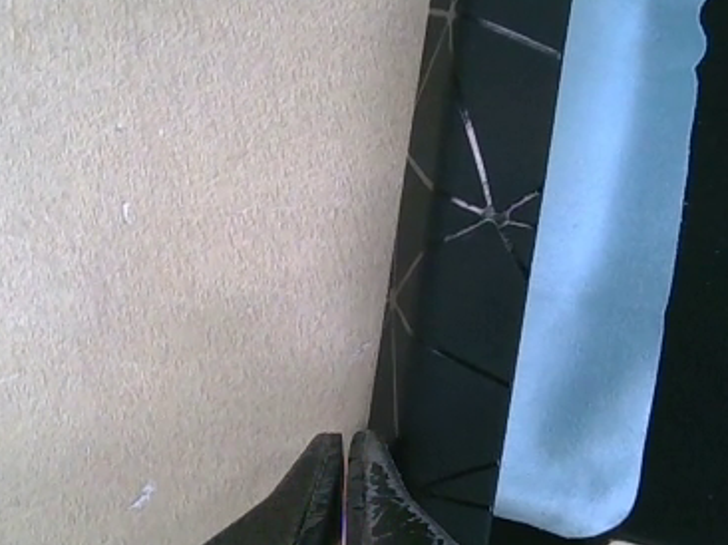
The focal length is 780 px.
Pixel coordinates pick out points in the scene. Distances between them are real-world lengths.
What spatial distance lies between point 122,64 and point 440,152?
2.51 inches

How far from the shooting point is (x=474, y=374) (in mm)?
140

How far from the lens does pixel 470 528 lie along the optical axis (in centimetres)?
14.1

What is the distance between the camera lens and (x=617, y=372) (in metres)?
0.166

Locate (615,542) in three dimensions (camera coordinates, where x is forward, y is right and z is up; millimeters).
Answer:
(181, 61, -65)

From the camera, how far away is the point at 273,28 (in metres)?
0.156

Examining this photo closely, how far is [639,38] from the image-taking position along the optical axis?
160mm

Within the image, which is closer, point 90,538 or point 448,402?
point 448,402

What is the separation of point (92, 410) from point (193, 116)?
63 mm

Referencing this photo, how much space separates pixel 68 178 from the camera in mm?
152

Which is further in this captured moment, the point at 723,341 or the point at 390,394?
the point at 723,341

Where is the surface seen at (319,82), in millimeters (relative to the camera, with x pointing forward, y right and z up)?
(159, -9, 38)

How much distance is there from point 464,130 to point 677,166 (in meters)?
0.056

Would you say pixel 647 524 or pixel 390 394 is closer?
pixel 390 394

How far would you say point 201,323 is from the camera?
0.160 m

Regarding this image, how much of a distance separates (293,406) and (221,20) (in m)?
0.079

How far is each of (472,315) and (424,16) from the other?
6.4cm

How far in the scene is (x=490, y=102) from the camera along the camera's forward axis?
13.9 cm

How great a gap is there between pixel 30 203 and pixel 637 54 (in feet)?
0.411

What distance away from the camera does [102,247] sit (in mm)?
155

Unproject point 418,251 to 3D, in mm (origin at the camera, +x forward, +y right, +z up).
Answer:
(144, 10, 4)
